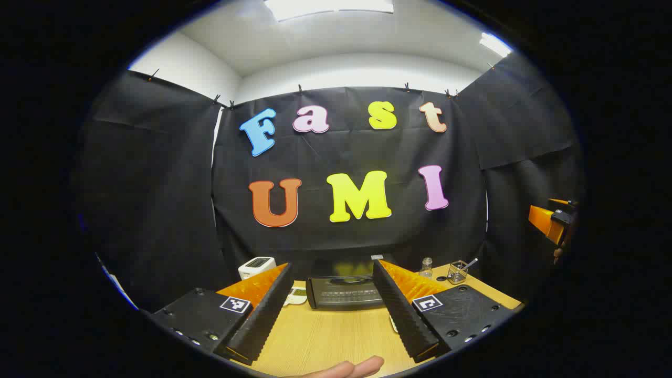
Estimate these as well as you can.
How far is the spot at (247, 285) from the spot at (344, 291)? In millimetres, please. roughly 514 mm
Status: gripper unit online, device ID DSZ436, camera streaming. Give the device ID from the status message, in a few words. DSZ436
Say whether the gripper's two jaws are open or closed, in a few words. They are open
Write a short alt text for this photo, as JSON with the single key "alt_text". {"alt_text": "Fisheye view of a gripper over a wooden table, facing a black curtain with colourful lettering"}
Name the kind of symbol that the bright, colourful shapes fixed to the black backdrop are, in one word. Letters
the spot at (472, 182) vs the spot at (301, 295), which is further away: the spot at (472, 182)
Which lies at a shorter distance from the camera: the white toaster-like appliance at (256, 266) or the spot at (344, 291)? the spot at (344, 291)
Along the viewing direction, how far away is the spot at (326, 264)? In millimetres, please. roughly 825 mm
